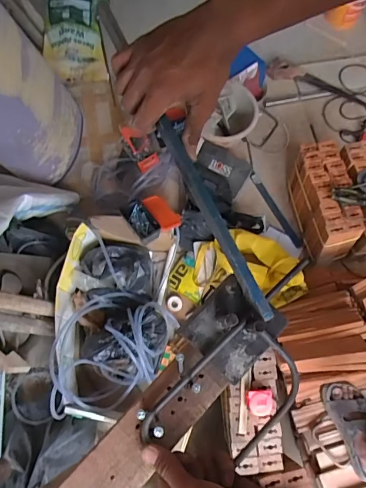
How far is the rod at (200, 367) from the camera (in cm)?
39.6
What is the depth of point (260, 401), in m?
1.058
